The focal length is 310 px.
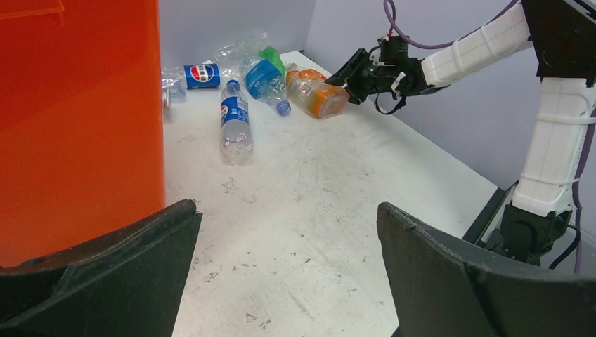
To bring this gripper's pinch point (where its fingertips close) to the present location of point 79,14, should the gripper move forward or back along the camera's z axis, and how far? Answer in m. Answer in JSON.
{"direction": "forward", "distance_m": 0.045}

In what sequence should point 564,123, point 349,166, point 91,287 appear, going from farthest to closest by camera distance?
point 349,166
point 564,123
point 91,287

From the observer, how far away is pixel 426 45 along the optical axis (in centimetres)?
75.0

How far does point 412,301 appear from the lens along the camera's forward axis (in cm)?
10.1

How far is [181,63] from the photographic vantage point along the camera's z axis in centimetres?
73.9

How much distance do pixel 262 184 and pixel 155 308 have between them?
18.19 inches

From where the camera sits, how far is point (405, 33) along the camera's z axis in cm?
79.0

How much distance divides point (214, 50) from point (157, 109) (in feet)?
1.800

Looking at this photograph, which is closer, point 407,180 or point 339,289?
point 339,289

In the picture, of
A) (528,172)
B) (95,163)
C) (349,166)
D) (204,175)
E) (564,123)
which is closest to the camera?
(95,163)

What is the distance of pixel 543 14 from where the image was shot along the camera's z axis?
383mm

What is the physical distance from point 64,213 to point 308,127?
1.708 ft

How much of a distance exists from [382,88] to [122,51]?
53.4cm

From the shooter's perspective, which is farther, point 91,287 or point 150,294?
point 150,294

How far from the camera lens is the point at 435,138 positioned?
0.837 meters

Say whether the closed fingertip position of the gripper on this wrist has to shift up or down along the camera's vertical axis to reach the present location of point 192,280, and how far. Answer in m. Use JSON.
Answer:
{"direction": "down", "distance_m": 0.133}

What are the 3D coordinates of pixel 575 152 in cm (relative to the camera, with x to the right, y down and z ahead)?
(38.1, -2.7, 40.9)

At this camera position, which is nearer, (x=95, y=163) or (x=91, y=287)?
(x=91, y=287)

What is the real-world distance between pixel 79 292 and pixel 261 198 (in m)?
0.476

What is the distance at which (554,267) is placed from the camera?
570mm

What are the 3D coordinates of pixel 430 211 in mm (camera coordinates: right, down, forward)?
(273, 80, 615)

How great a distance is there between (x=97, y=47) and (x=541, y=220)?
0.575 metres

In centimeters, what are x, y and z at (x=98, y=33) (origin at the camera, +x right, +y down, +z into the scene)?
(-13.9, -9.8, 21.2)

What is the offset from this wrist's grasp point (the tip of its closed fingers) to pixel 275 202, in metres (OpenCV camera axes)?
(-0.033, 0.037, 0.395)

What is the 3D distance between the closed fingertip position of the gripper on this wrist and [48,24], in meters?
0.186

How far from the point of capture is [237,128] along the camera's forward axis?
1.909 ft

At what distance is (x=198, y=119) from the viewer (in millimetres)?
653
